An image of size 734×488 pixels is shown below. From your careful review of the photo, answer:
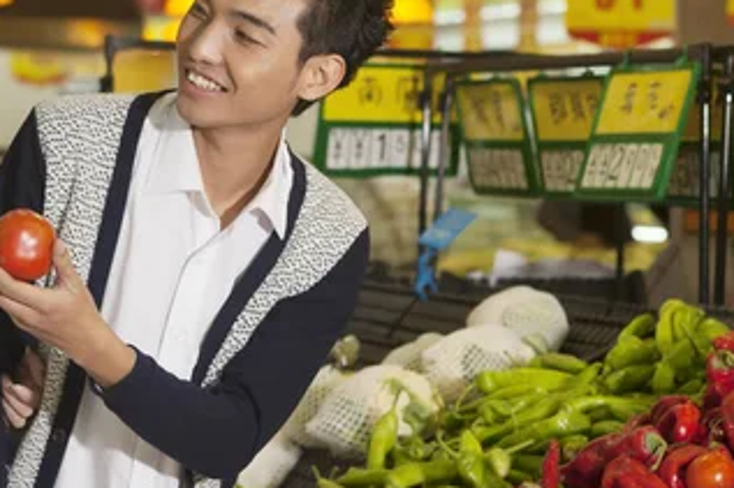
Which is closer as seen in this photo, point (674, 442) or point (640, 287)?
point (674, 442)

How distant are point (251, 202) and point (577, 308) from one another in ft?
7.51

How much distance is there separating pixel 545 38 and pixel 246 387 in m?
15.3

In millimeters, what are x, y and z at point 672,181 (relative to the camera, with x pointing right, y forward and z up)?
(766, 4477, 157)

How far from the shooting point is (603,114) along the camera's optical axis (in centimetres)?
456

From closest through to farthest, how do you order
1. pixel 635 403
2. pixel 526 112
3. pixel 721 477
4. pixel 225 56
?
1. pixel 225 56
2. pixel 721 477
3. pixel 635 403
4. pixel 526 112

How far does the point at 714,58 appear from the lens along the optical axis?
4.29 meters

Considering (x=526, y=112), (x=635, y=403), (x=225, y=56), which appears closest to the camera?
(x=225, y=56)

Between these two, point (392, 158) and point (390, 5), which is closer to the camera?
point (390, 5)

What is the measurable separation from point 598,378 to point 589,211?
3.07 metres

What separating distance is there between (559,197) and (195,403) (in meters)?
2.83

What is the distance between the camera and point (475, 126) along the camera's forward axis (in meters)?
5.32

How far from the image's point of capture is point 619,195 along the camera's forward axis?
4.42m

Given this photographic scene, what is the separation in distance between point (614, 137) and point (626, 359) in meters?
0.74

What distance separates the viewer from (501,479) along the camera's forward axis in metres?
3.55

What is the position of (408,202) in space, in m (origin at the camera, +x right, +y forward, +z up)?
(0.15, 6.53, 0.15)

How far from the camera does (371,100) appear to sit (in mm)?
5294

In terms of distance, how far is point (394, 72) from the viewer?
17.5 ft

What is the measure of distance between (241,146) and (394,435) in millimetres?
1571

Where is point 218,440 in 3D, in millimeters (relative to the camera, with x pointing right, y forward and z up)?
(-191, 2269, -254)

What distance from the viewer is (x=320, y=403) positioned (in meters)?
4.21

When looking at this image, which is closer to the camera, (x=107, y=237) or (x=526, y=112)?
(x=107, y=237)

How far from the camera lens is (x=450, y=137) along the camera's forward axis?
18.2 ft
